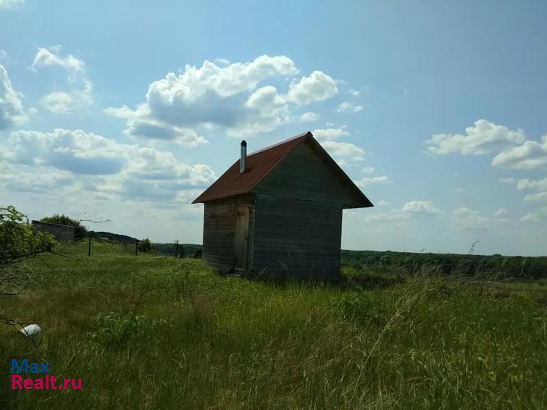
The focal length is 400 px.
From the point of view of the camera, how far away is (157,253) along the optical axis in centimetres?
3648

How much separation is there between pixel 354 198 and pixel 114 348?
14.8 metres

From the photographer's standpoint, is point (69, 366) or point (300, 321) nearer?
point (69, 366)

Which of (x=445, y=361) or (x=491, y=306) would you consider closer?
(x=445, y=361)

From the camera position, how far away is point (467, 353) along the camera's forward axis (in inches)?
213

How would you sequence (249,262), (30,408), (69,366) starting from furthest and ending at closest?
(249,262), (69,366), (30,408)

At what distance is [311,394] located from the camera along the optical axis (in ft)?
13.6

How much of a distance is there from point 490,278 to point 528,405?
5.54 metres

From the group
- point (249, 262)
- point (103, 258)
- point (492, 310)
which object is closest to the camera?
point (492, 310)

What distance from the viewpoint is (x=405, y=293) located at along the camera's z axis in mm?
7155

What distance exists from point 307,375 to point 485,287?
6.07 meters

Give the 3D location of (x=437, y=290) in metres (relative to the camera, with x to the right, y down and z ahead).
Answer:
(3.30, 1.72, 8.14)

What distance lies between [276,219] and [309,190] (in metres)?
2.09

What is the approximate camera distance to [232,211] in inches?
740

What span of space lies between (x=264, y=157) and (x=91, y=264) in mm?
9988

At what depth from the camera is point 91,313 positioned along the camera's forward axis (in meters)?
7.68

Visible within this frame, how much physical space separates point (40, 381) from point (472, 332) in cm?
573

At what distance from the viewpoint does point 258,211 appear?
1642 centimetres

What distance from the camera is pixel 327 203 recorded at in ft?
59.9

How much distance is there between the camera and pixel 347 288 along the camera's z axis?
11.4 metres

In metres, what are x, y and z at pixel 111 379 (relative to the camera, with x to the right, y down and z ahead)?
(-1.71, 1.86, 4.27)

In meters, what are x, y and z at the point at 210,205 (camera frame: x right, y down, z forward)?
(-3.38, 0.02, 21.61)

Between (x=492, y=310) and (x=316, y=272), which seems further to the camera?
(x=316, y=272)
